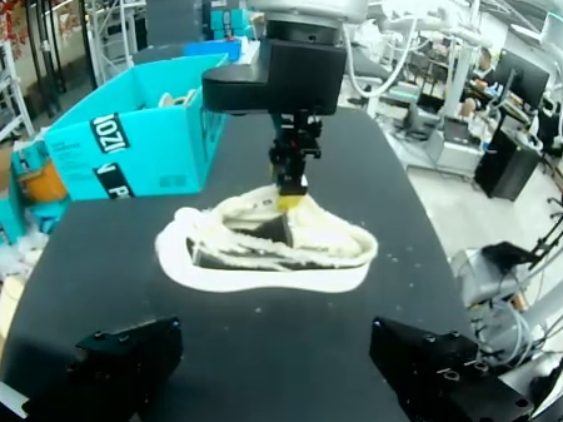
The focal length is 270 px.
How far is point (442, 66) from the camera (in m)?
2.456
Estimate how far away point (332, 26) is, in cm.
14.8
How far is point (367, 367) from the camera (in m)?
0.249
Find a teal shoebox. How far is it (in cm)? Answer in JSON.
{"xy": [121, 144], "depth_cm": 33.8}
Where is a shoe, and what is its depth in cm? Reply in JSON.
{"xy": [244, 244], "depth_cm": 25.4}
